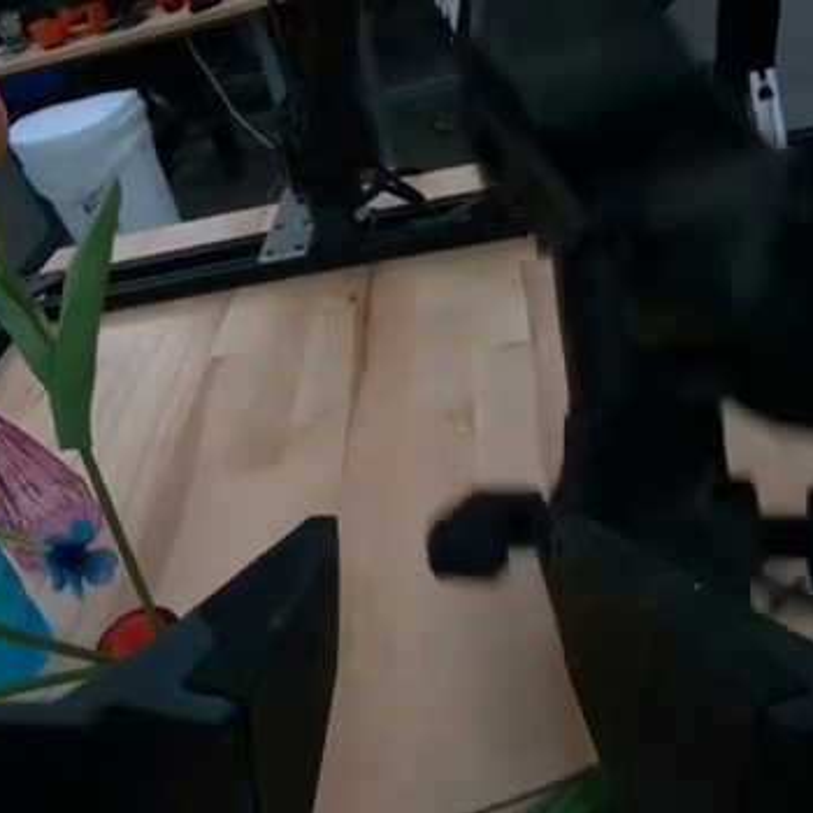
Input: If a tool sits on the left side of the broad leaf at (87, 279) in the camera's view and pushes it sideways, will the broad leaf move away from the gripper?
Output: no
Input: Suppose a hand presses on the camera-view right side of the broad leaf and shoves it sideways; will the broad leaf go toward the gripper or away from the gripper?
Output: away from the gripper
